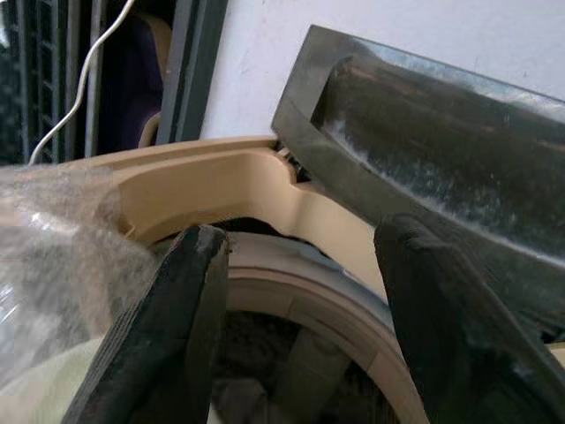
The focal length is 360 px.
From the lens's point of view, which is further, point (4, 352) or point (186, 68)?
point (186, 68)

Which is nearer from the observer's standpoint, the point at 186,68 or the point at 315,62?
the point at 315,62

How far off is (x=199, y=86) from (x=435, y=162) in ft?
1.906

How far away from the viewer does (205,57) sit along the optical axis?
0.745 m

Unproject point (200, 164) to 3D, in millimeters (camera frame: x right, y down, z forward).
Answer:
(-92, -48, 395)

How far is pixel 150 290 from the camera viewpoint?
68mm

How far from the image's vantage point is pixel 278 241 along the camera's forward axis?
1.601ft

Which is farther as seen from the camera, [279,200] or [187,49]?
[187,49]

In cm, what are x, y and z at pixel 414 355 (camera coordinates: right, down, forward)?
(2.8, 3.2, 7.8)

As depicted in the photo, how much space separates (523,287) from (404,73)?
8.99 inches

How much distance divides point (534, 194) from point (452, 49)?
0.885 feet

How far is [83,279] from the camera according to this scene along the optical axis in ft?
0.591

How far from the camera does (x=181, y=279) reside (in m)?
0.068

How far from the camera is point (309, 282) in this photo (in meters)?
0.477

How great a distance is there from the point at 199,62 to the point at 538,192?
659 millimetres

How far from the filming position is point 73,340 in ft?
0.499

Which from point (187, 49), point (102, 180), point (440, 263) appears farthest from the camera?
point (187, 49)

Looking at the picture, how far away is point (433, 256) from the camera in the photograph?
0.231ft

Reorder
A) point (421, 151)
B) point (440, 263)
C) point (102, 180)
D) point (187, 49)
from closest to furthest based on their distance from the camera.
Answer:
1. point (440, 263)
2. point (102, 180)
3. point (421, 151)
4. point (187, 49)

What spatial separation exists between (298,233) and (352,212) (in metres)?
0.089

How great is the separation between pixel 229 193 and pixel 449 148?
25.1 cm

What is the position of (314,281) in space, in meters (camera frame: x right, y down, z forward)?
(0.041, 0.097, 0.473)

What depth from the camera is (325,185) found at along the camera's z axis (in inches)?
16.66
